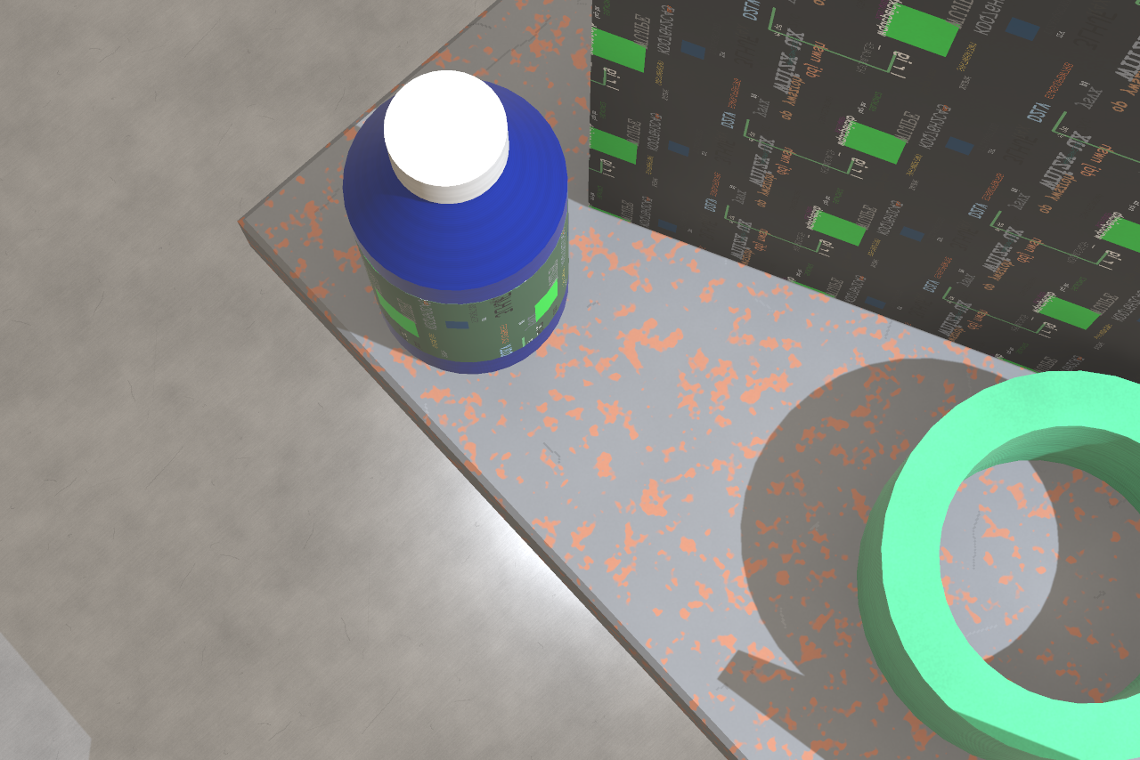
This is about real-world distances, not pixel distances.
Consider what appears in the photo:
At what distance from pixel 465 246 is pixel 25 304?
85.5 centimetres

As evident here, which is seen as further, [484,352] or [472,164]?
[484,352]

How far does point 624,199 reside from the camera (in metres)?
0.588

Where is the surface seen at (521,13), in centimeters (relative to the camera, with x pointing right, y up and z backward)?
(-1.5, 11.6, -62.4)

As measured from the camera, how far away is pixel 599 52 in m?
0.489

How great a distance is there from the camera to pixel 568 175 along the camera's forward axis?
611 millimetres

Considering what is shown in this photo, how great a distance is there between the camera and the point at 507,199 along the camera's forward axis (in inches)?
19.49

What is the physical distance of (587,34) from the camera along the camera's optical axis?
62.2 centimetres

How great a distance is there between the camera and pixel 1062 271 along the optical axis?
1.674 feet

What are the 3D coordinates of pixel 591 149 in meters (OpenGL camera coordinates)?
(0.006, 0.065, -0.557)

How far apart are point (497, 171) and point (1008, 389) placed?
0.162 m

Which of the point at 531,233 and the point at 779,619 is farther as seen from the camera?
the point at 779,619

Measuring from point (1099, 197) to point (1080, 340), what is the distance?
103mm

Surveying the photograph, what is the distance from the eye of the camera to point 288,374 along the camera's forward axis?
127.5cm

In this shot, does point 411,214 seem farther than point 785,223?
No

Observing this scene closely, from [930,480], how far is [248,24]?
0.896m

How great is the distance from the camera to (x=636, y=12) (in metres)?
0.459

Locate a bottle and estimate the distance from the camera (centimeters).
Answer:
[461, 221], 49.2 centimeters
